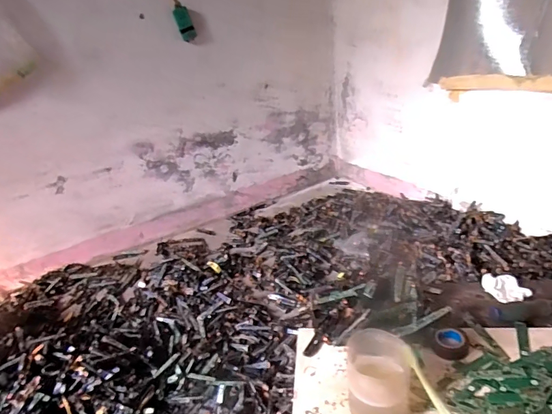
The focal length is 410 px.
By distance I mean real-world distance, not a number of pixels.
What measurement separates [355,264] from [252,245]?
0.412 metres

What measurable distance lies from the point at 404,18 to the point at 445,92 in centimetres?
30.9

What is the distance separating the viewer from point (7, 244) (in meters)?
1.468

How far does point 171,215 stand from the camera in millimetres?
1751

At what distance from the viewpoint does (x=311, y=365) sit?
60.1 centimetres

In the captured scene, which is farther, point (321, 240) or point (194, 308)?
point (321, 240)

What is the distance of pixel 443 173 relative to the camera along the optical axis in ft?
5.251

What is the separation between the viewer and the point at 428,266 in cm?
135.4

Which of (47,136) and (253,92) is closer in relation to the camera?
(47,136)

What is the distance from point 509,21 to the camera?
1203mm

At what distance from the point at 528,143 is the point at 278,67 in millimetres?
969

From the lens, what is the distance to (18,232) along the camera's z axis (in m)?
1.473

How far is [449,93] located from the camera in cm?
145.5

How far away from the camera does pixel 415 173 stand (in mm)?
1702

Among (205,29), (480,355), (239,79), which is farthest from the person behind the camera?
(239,79)

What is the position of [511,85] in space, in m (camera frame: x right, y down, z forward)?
(0.715, -0.369, 1.281)

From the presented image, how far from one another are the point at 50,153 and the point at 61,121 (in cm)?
12.5

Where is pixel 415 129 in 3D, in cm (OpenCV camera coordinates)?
(54.8, -30.7, 164.6)

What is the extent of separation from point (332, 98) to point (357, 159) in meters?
0.303

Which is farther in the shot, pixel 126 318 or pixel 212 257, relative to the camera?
pixel 212 257

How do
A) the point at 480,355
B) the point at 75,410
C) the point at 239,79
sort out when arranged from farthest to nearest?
the point at 239,79 → the point at 75,410 → the point at 480,355

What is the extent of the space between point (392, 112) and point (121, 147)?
1.085 meters

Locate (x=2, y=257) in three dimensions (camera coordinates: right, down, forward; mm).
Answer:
(-1010, 186, 1476)
